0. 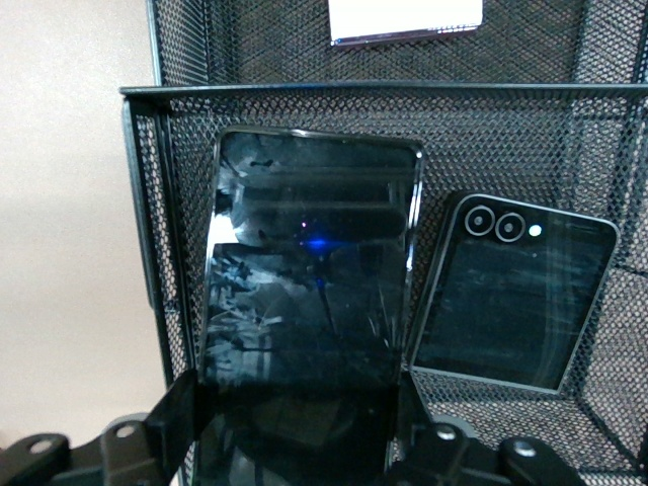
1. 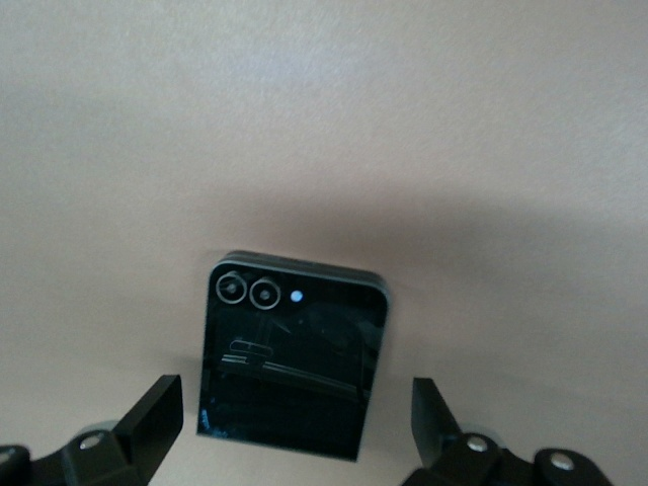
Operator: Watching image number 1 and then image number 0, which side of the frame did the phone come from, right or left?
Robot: left
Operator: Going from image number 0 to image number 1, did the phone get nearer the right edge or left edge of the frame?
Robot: left edge
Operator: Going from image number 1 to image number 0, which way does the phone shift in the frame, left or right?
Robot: right
